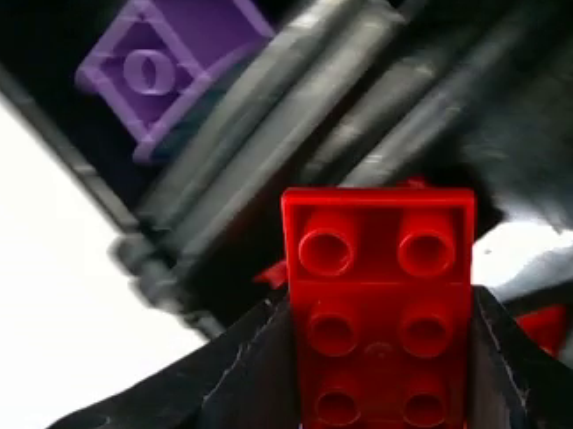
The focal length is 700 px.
(1) Is the distance from the camera to the red brick at [379, 387] smaller than the distance from the camera to the purple brick at [167, 71]?
Solution: yes
(2) Pixel [469, 378] closer than pixel [38, 299]?
Solution: yes
(3) Work out how far the purple brick at [167, 71] is from the red brick at [379, 387]. Answer in cm. Roughly is fine.
Solution: 12
